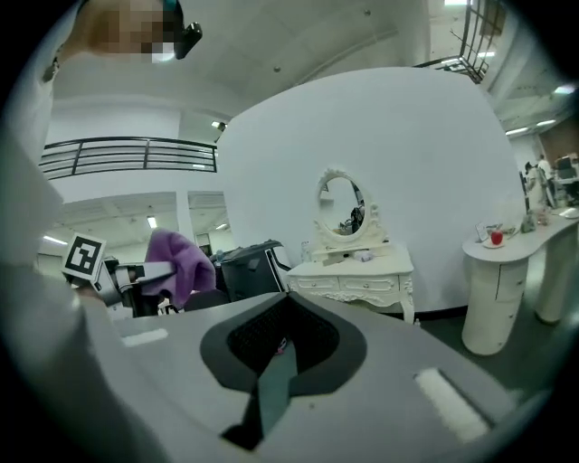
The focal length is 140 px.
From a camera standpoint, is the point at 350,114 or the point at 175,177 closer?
the point at 350,114

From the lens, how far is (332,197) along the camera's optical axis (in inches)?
51.81

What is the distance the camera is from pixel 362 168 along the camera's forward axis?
1062mm

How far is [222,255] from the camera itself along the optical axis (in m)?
1.289

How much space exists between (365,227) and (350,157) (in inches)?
25.29

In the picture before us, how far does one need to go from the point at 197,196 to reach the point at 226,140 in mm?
1365

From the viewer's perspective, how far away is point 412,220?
34.61 inches

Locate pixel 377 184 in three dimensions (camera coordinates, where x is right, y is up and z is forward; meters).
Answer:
(0.731, 0.358, 1.007)

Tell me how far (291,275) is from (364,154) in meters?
1.251

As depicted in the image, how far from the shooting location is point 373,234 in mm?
1078

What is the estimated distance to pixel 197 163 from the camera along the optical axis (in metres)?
2.479

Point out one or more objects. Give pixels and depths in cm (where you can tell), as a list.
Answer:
- cloth (176, 257): 20.7 cm
- mirror (340, 207)

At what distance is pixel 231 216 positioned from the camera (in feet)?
8.587

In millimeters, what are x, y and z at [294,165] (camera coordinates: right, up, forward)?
(48, 708, 1491)

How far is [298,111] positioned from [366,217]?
1434 millimetres

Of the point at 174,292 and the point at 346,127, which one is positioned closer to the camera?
the point at 174,292

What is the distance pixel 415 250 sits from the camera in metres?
0.877

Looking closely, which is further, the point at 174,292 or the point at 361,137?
the point at 361,137
